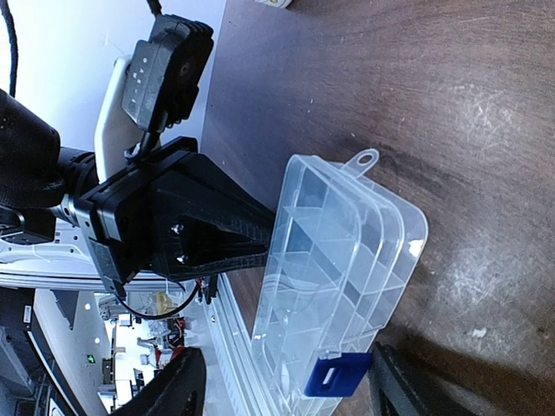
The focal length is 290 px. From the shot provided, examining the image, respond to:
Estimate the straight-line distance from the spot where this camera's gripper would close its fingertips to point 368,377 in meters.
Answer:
0.037

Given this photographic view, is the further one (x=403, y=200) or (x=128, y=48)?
(x=128, y=48)

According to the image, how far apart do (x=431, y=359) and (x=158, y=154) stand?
17.3 centimetres

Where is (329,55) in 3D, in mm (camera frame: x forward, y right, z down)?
(136, 24, -77)

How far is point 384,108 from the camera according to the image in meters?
0.102

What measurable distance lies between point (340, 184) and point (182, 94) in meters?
0.086

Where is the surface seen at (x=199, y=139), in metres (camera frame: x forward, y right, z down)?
(0.551, -0.162, -0.131)

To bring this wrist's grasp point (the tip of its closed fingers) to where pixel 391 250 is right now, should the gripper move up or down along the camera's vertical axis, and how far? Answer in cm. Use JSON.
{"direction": "up", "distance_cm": 4.0}

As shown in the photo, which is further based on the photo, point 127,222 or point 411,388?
point 127,222

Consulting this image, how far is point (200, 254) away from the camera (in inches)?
6.62

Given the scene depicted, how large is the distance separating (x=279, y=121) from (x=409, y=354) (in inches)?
6.13

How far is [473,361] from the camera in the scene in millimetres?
63

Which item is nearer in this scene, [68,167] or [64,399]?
[68,167]

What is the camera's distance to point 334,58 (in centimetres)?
13.1

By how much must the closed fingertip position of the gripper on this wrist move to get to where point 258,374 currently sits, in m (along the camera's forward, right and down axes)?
(0.117, -0.020, 0.081)

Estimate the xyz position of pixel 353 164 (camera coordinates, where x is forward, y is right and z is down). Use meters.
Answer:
(0.119, 0.030, -0.017)

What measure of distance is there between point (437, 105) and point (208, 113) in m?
0.424

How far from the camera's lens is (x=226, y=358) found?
29.2 cm

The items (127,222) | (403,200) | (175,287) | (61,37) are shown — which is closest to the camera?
(403,200)

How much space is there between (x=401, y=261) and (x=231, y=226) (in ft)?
0.279

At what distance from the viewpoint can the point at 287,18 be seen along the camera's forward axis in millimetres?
182

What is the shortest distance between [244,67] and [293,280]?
0.226 meters

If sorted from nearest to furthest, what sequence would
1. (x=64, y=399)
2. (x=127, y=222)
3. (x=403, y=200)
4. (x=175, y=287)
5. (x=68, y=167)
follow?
1. (x=403, y=200)
2. (x=127, y=222)
3. (x=68, y=167)
4. (x=175, y=287)
5. (x=64, y=399)

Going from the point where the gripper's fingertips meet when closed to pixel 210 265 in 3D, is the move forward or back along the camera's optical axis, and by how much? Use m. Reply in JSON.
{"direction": "forward", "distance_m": 0.070}

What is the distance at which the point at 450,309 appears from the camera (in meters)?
0.073

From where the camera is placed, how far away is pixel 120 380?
2.690 meters

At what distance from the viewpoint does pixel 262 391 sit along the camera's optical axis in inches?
8.27
